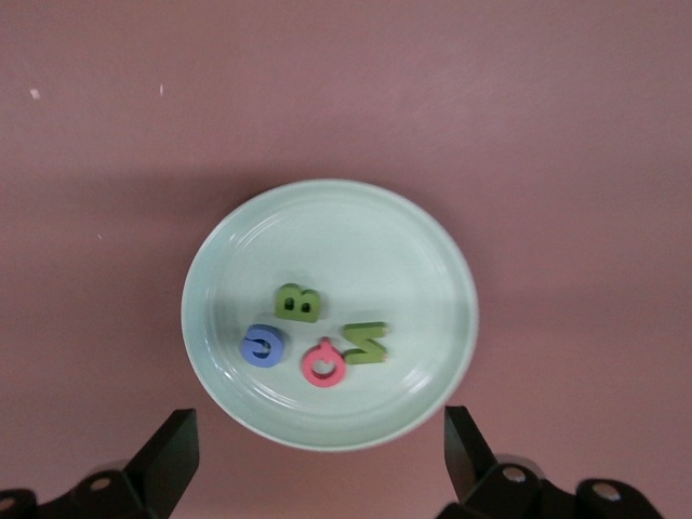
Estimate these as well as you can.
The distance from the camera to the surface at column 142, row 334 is 12.1 inches.
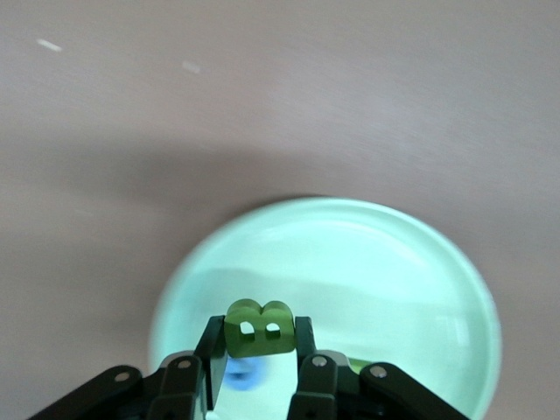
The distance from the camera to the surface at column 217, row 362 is 5.4 inches.
